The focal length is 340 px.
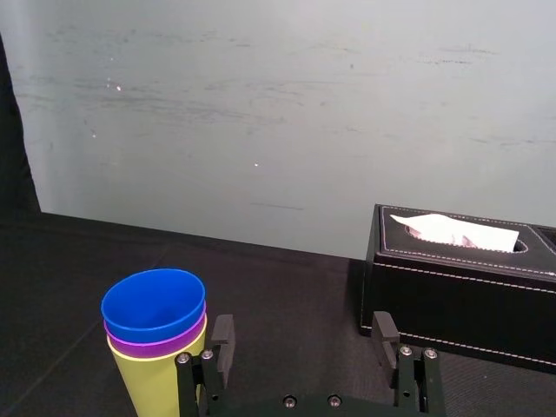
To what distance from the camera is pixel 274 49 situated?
2.082ft

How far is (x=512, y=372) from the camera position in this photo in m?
0.309

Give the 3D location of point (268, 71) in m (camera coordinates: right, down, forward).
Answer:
(-0.024, -0.272, 0.651)

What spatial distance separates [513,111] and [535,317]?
43.1 centimetres

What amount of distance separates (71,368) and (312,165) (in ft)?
1.748

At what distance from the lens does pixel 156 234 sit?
0.511m

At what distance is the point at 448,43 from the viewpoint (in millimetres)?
566

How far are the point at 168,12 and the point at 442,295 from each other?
679 millimetres

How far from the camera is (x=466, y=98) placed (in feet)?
1.940

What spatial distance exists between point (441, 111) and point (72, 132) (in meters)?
0.808

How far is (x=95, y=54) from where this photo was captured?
2.353 feet

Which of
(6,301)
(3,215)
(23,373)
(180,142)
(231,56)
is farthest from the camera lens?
(180,142)

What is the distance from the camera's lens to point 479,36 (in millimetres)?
553

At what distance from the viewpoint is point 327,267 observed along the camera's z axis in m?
0.453

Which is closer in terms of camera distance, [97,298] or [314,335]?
[314,335]

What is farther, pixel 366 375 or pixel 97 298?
pixel 97 298

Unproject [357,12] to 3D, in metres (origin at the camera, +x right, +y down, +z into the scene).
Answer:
(0.130, -0.344, 0.580)

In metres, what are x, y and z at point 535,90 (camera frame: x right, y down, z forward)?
(0.423, -0.205, 0.563)

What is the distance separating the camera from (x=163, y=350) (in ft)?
0.658

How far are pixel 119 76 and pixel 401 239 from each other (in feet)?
2.253

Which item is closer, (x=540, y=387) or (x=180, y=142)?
(x=540, y=387)

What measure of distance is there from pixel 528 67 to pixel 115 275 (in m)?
0.696

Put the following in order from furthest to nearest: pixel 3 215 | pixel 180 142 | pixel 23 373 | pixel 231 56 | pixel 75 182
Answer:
pixel 75 182, pixel 180 142, pixel 231 56, pixel 3 215, pixel 23 373
